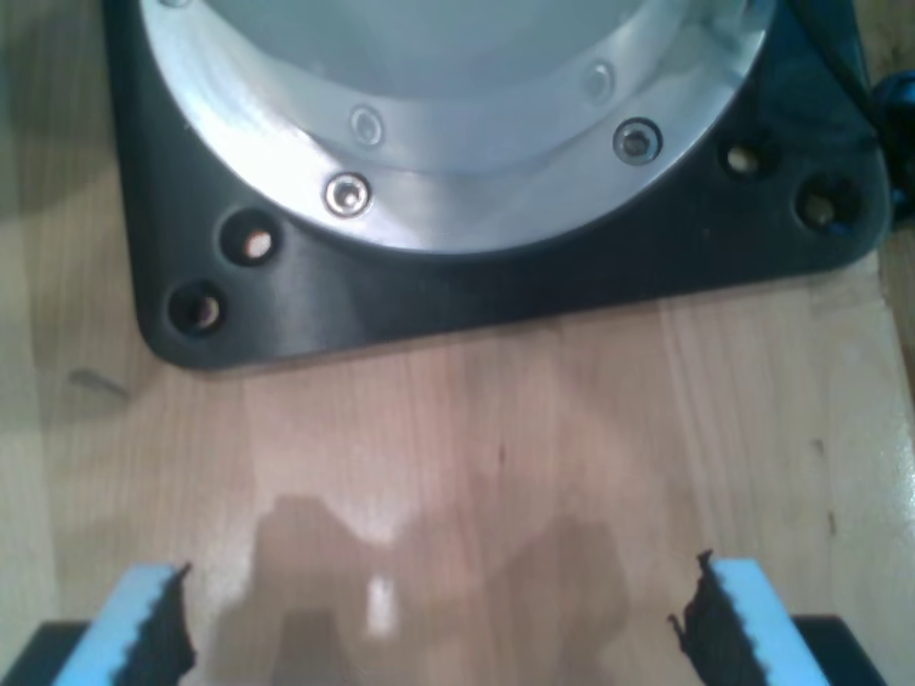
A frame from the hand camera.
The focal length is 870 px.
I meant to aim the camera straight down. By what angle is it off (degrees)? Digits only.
8
